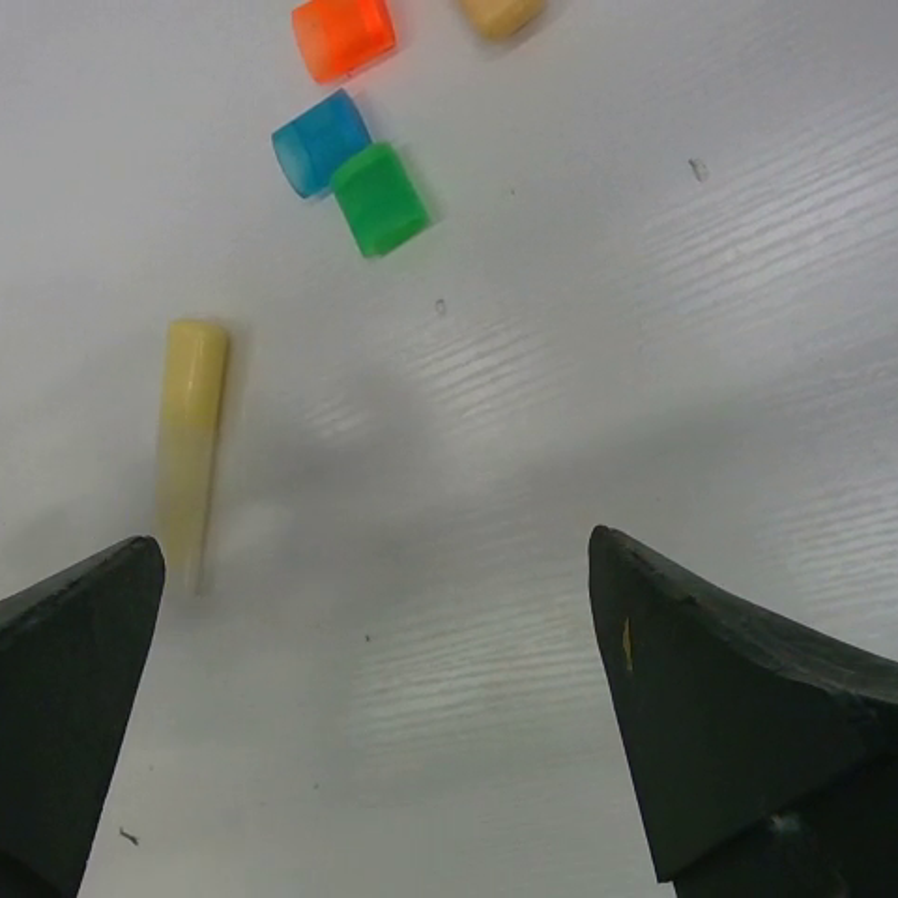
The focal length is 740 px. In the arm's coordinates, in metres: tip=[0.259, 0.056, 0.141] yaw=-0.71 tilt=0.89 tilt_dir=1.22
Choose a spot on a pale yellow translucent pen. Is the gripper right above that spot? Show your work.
Pale yellow translucent pen: at (197, 345)
Going straight down, the gripper lands at: (521, 488)
Offset right in the picture ≈ -0.120 m
Offset up in the picture ≈ 0.054 m
Picture right, in the arm's axes = (cos(yaw), sin(yaw)) = (cos(-0.71), sin(-0.71)) = (0.758, -0.652)
Picture up, in the arm's axes = (-sin(yaw), cos(yaw)) = (0.652, 0.758)
Move = offset right × picture right + offset up × picture up = -0.120 × (0.758, -0.652) + 0.054 × (0.652, 0.758) = (-0.056, 0.119) m
Goal = tip + move = (0.259, 0.056) + (-0.056, 0.119) = (0.203, 0.175) m
Distance to move = √((-0.056)² + 0.119²) = 0.132 m
Lined up (within 0.02 m)? 0.132 ≥ 0.02, so no
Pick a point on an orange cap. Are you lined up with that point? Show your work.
Orange cap: at (343, 36)
Going straight down, the gripper lands at: (521, 488)
Offset right in the picture ≈ -0.056 m
Offset up in the picture ≈ 0.157 m
Picture right, in the arm's axes = (cos(yaw), sin(yaw)) = (cos(-0.71), sin(-0.71)) = (0.758, -0.652)
Picture up, in the arm's axes = (-sin(yaw), cos(yaw)) = (0.652, 0.758)
Move = offset right × picture right + offset up × picture up = -0.056 × (0.758, -0.652) + 0.157 × (0.652, 0.758) = (0.060, 0.156) m
Goal = tip + move = (0.259, 0.056) + (0.060, 0.156) = (0.319, 0.212) m
Distance to move = √(0.060² + 0.156²) = 0.167 m
Lined up (within 0.02 m)? 0.167 ≥ 0.02, so no
